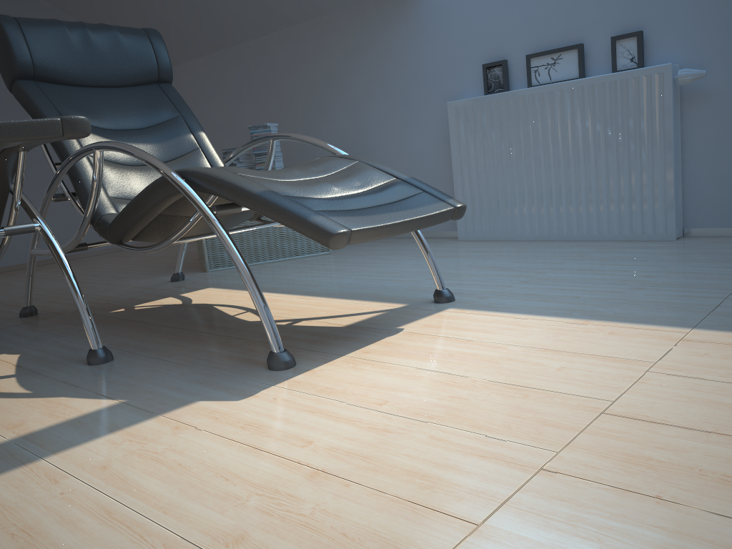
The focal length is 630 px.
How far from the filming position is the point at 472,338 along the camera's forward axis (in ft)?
5.75

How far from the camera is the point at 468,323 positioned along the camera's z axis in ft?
6.27

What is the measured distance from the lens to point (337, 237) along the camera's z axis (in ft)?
5.19

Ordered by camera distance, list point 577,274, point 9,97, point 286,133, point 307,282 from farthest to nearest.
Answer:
1. point 9,97
2. point 307,282
3. point 286,133
4. point 577,274

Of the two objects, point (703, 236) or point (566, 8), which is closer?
point (703, 236)

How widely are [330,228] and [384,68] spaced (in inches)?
106

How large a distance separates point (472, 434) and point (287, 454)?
13.4 inches

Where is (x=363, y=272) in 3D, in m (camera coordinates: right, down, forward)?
(-0.01, -0.01, 3.01)

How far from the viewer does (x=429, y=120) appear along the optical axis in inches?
152

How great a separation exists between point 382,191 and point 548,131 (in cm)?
160

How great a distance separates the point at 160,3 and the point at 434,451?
4388 millimetres

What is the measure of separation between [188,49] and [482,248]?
10.4 ft

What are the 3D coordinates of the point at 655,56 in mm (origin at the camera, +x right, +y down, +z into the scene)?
(1352, -1018, 2956)

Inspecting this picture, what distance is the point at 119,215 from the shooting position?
7.15 ft

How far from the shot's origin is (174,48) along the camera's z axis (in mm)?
5142

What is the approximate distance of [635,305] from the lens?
6.26 feet

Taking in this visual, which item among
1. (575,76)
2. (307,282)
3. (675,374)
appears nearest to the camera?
(675,374)

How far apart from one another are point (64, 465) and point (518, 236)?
8.94 ft

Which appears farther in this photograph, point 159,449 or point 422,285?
point 422,285

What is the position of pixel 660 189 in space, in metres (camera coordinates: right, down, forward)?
(1.37, -0.40, 2.94)

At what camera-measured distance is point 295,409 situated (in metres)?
1.37

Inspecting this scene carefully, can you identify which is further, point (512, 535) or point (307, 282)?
point (307, 282)

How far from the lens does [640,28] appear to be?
297cm
